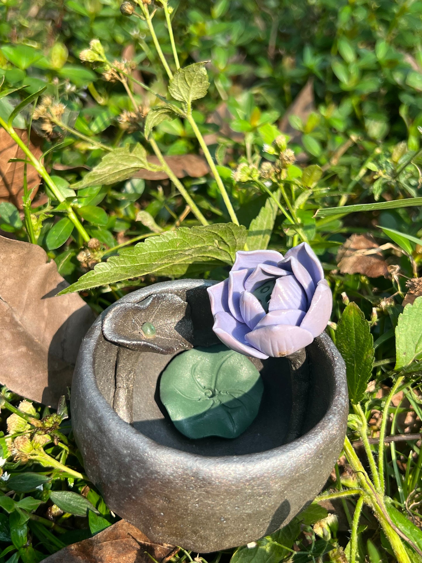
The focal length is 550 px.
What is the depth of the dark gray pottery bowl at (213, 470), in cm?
15.0
